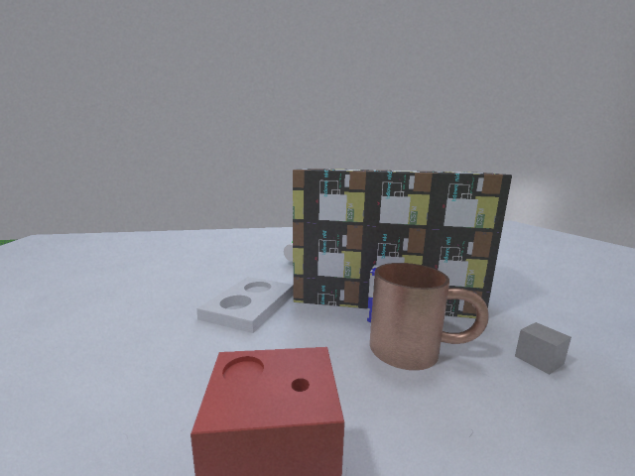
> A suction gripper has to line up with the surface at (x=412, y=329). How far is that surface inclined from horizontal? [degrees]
roughly 90°
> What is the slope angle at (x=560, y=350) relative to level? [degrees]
roughly 89°
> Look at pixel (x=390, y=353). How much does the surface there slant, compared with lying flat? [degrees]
roughly 90°
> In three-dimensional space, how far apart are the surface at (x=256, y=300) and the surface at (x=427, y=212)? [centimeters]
roughly 22.3 cm
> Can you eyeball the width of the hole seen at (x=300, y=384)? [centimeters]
roughly 0.9 cm
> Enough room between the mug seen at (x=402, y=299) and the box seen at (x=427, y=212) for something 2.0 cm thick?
yes
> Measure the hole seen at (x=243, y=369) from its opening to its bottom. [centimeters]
roughly 0.3 cm
